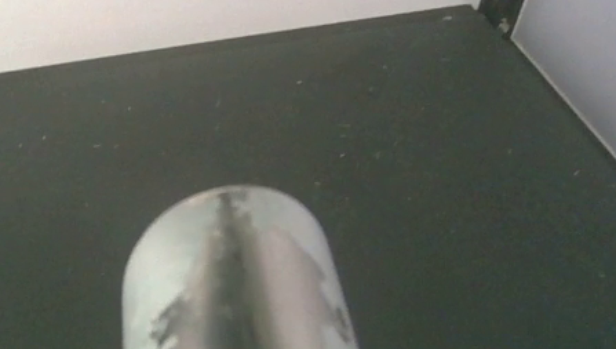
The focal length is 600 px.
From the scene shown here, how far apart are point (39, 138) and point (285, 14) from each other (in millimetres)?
254

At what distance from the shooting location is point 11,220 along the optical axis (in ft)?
1.31

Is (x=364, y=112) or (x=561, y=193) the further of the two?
(x=364, y=112)

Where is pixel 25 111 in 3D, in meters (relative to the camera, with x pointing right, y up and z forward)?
(-0.236, 0.052, 0.470)

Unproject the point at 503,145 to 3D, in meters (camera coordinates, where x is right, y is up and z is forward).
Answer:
(0.146, 0.023, 0.473)

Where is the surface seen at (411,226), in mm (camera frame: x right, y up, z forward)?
(68, -34, 418)

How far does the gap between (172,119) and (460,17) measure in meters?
0.30

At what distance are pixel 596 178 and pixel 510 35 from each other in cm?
22.4

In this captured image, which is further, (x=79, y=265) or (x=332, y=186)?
(x=332, y=186)

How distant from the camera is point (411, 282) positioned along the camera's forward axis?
15.36 inches

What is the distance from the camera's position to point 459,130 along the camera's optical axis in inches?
18.94

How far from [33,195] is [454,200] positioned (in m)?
0.30

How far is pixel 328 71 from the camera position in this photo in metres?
0.52

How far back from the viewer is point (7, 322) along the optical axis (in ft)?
1.15

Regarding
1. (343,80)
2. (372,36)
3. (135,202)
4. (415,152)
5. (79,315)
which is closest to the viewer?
(79,315)

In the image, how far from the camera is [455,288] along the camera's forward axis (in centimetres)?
39.0

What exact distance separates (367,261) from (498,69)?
236 millimetres

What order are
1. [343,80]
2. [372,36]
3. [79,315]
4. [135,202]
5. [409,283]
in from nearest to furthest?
[79,315] → [409,283] → [135,202] → [343,80] → [372,36]

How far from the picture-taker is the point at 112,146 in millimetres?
450

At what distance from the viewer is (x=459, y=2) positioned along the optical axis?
24.15 inches

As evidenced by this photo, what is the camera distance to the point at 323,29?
0.56 meters

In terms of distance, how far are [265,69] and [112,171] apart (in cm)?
16.5

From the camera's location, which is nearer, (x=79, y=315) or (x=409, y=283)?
(x=79, y=315)
